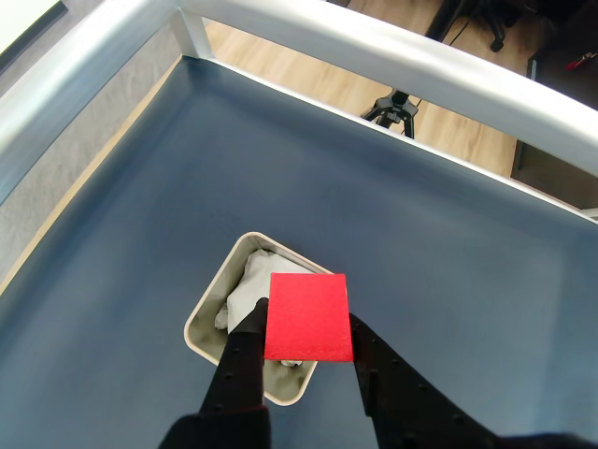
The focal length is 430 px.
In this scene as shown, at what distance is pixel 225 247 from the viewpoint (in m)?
0.313

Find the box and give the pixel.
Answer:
[204,340]

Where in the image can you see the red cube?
(307,317)
